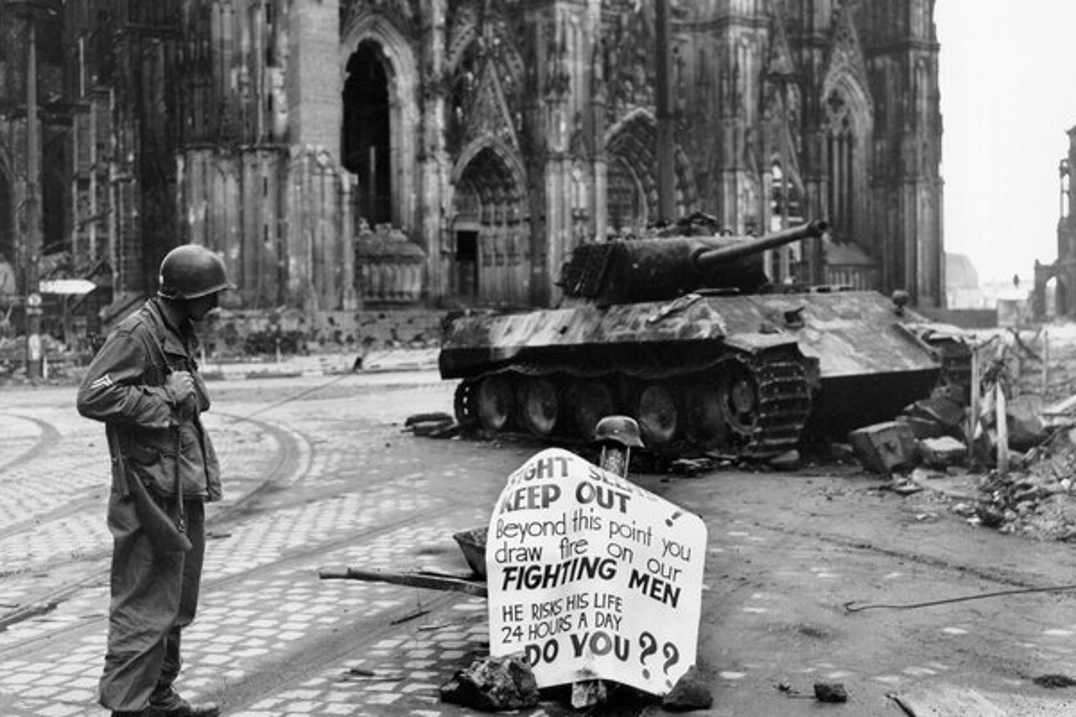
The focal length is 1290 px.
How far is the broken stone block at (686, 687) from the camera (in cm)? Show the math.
Opposite edges: (661, 699), (713, 699)
Physical size: about 20.2 cm
Size in pixels = 713 - 661 = 52 px
Depth = focal length * physical size / size in pixels = 1290 * 20.2 / 52 = 501.1 cm
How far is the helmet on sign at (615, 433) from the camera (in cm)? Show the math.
Opposite edges: (592, 435), (644, 444)
Physical size: about 21.9 cm
Size in pixels = sqrt((644 - 592)^2 + (444 - 435)^2) = 53 px
Depth = focal length * physical size / size in pixels = 1290 * 21.9 / 53 = 533.0 cm
